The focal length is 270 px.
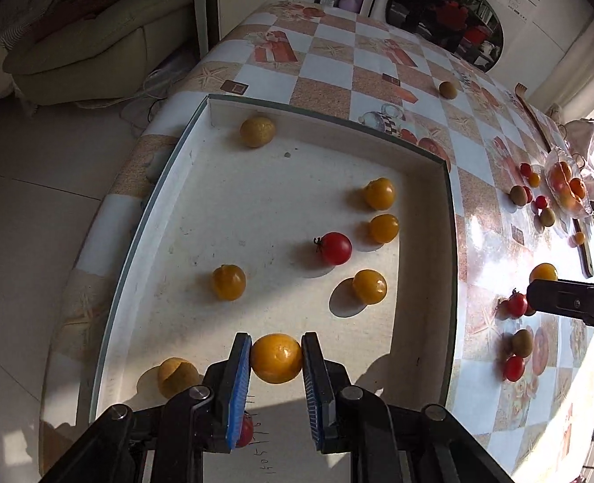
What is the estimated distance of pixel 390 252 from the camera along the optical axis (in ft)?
0.656

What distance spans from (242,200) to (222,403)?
153 mm

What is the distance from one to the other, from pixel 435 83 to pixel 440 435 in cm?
44.2

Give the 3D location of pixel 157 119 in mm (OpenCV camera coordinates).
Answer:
(-129, -120, 219)

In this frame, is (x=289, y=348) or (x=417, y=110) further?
(x=417, y=110)

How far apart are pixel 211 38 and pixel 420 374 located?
121.9 cm

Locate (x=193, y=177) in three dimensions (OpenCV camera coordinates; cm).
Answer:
(-8.0, -5.2, 20.0)

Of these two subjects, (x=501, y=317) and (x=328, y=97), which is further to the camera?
(x=328, y=97)

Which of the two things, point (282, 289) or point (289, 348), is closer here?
point (289, 348)

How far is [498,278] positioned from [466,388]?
0.367 ft

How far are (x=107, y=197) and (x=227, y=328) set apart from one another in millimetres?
146

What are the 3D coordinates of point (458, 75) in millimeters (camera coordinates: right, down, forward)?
(294, -306, 364)

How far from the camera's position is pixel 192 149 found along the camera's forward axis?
0.197 meters

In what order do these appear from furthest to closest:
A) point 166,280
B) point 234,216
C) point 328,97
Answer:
1. point 328,97
2. point 234,216
3. point 166,280

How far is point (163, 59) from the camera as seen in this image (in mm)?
839

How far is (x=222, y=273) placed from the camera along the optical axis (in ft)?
0.507

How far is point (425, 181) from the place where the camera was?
0.231m

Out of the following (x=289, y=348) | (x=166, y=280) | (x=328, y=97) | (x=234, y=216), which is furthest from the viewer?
(x=328, y=97)

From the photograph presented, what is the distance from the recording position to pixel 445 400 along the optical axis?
13.3 cm

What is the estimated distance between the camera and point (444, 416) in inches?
2.25

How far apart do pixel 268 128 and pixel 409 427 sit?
208mm

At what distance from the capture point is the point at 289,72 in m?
0.276

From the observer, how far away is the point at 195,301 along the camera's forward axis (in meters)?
0.164
